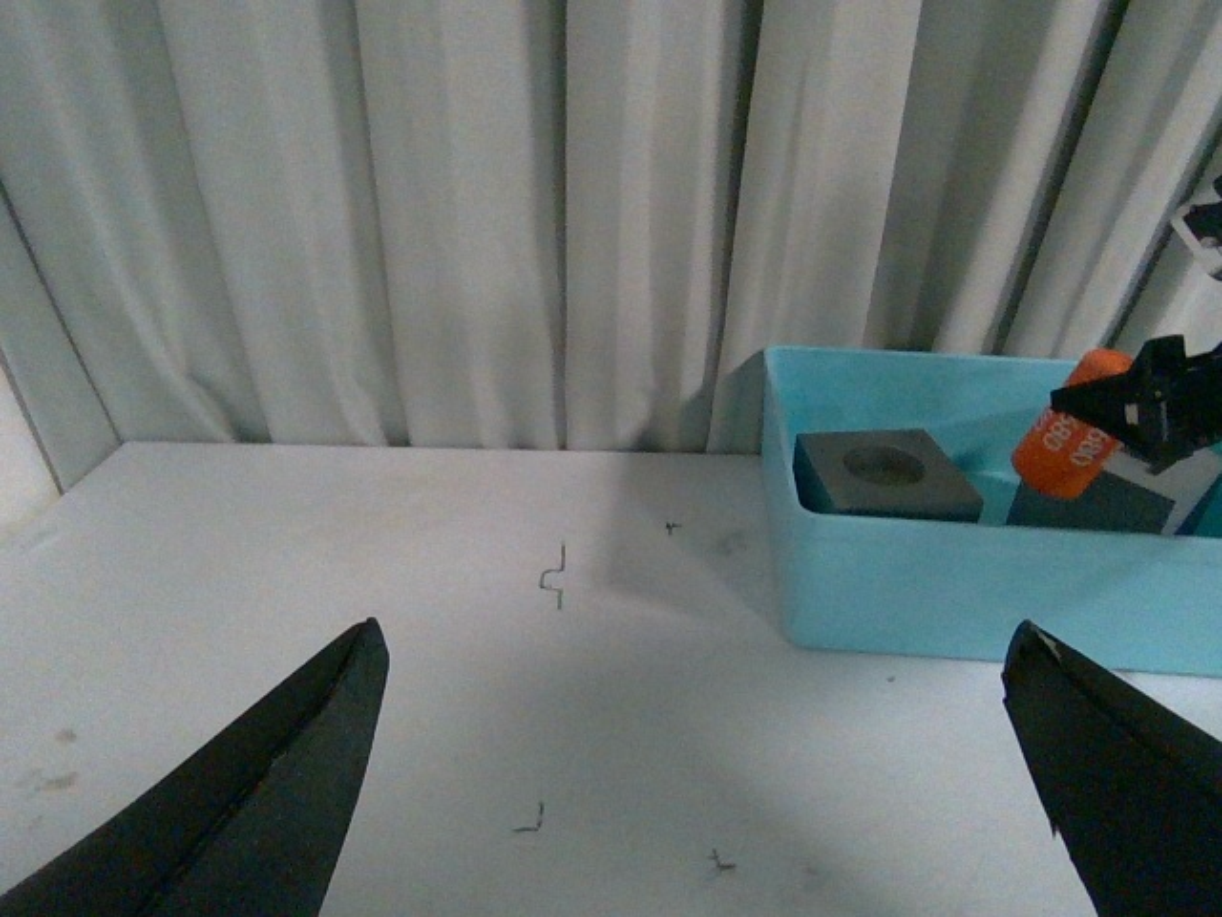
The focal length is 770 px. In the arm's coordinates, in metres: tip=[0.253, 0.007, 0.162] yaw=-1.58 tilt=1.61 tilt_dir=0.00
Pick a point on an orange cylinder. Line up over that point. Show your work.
Orange cylinder: at (1068, 446)
Going straight down, the gripper lands: below the picture
Offset right in the picture: about 0.266 m
Offset up in the picture: about 0.324 m
Picture right, in the arm's axes = (cos(yaw), sin(yaw)) = (cos(-1.58), sin(-1.58)) = (-0.009, -1.000)
Picture up, in the arm's axes = (-sin(yaw), cos(yaw)) = (1.000, -0.009)
Move = offset right * picture right + offset up * picture up = 0.266 * (-0.009, -1.000) + 0.324 * (1.000, -0.009) = (0.322, -0.269) m
Target = tip + move = (0.253, 0.007) + (0.322, -0.269) = (0.575, -0.262) m
Distance to move = sqrt(0.322^2 + (-0.269)^2) = 0.420 m
Lined up to begin with (within 0.02 m)? 0.420 >= 0.02, so no
